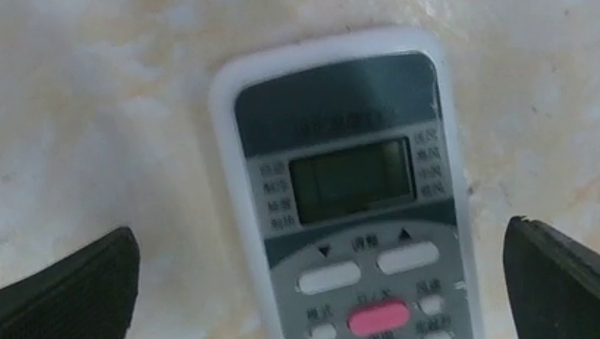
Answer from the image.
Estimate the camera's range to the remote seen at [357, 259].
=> 0.147 m
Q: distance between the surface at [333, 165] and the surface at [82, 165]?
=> 0.059 m
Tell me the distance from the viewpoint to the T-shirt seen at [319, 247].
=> I can't tell, because I don't see any T-shirt.
